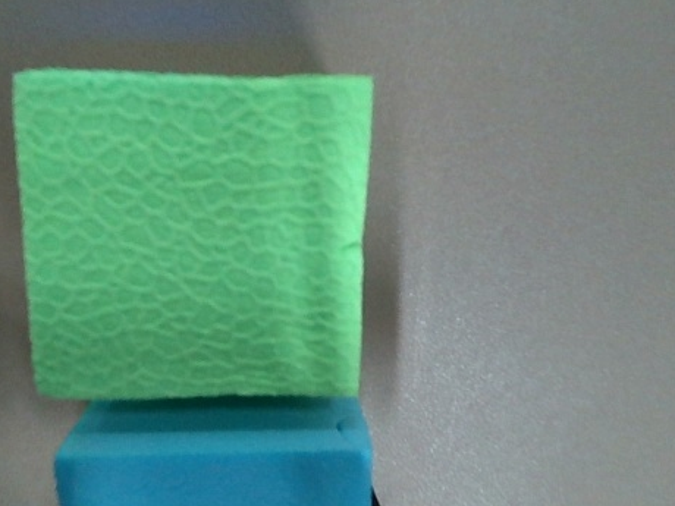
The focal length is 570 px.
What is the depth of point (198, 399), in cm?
11.5
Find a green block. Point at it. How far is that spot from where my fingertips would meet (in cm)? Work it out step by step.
Where the fingertips would meet: at (233, 481), depth ≈ 16.4 cm
Green block: at (194, 203), depth ≈ 9.6 cm
Ahead = object depth − fingertip depth = 9.6 − 16.4 = -6.8 cm
Right of the fingertips ≈ -0.2 cm
Down from the fingertips ≈ -7.2 cm
Straight-line distance = √(ahead² + right² + down²) = √((-6.8)² + (-0.2)² + (-7.2)²) = 9.9 cm
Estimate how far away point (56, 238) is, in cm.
9.8
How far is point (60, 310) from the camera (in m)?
0.100
